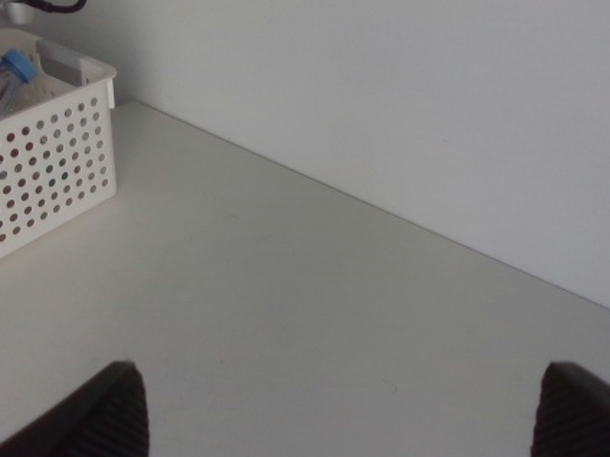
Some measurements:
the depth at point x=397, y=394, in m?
about 0.527 meters
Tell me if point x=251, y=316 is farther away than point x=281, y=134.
nope
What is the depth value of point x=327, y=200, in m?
about 0.741 meters
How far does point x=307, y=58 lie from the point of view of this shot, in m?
about 0.684 meters
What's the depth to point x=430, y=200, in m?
about 0.681 meters
